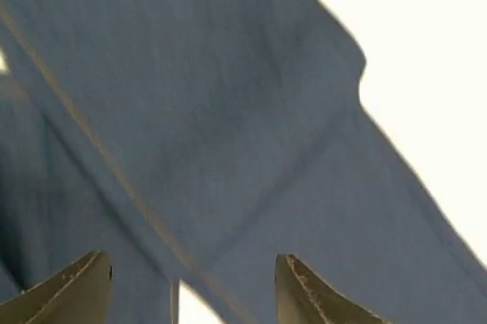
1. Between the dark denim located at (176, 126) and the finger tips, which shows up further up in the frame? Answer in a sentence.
The dark denim located at (176, 126) is further up in the frame.
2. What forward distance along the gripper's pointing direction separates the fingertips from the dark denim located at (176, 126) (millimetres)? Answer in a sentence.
Moving straight along its axis, the tool tip reaches the level of the dark denim located at (176, 126) after 155 mm.
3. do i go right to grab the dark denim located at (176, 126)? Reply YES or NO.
NO
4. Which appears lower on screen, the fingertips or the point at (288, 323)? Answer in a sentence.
In the photo, the point at (288, 323) appears lower than the fingertips.
